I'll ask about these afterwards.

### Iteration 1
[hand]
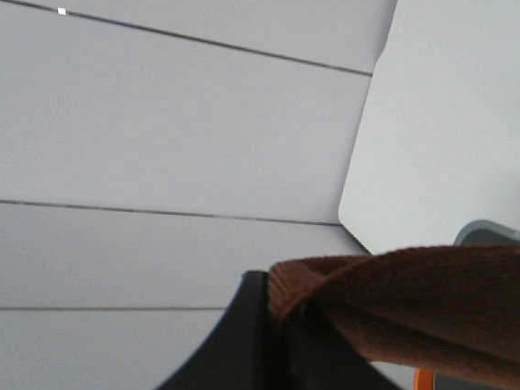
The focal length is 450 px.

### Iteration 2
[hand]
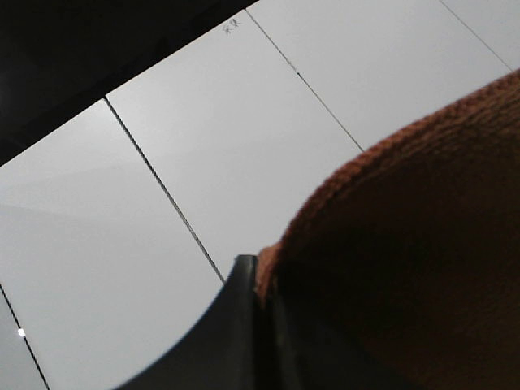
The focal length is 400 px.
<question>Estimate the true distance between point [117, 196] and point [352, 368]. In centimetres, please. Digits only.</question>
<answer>79</answer>
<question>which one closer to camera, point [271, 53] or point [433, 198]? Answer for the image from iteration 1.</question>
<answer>point [433, 198]</answer>
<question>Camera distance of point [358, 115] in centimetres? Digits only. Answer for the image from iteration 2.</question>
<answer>86</answer>
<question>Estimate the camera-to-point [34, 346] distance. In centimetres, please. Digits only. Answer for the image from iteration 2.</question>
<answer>72</answer>
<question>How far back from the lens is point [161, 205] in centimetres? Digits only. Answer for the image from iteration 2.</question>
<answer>80</answer>
